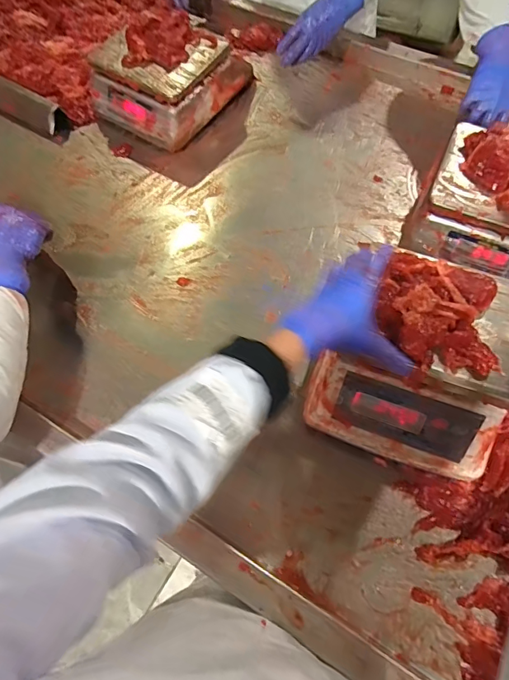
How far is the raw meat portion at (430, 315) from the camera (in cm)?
50.4
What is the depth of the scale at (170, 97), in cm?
89.3
